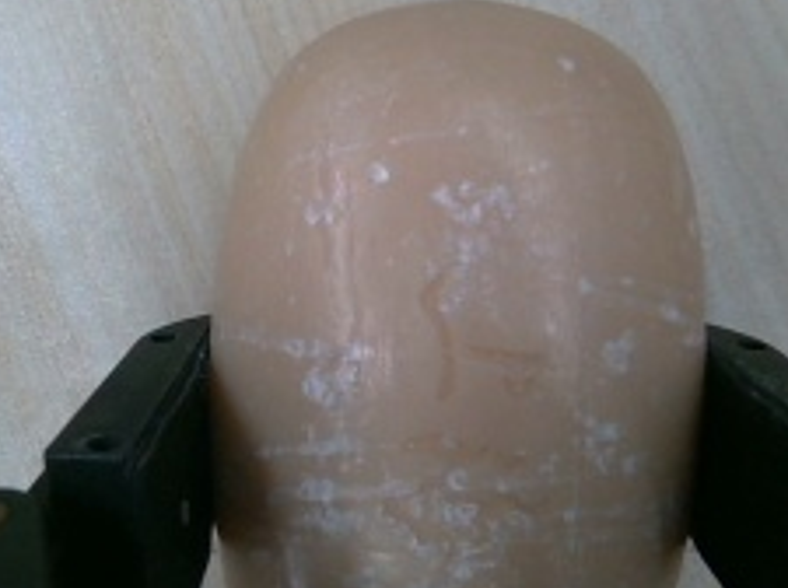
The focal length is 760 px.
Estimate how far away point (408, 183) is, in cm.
6.9
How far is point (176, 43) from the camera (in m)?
0.111
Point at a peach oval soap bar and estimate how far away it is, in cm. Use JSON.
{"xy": [457, 330], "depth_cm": 6.8}
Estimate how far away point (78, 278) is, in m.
0.112
